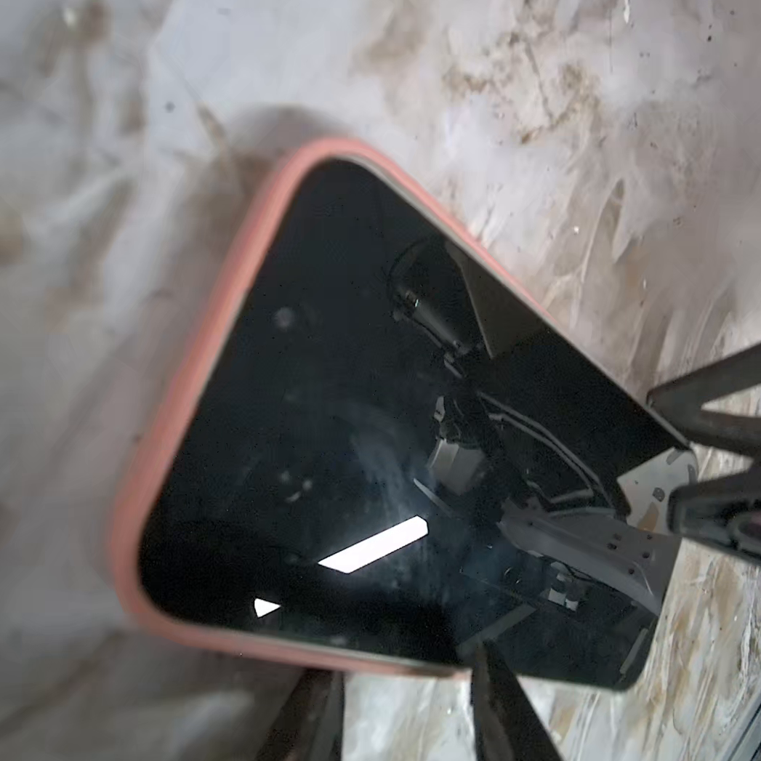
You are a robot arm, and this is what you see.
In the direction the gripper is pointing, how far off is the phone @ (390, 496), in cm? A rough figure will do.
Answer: 1 centimetre
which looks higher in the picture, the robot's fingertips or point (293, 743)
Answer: the robot's fingertips
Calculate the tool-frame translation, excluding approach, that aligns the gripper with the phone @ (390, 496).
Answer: left by 0.2 cm and up by 3.4 cm
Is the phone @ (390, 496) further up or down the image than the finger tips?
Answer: up
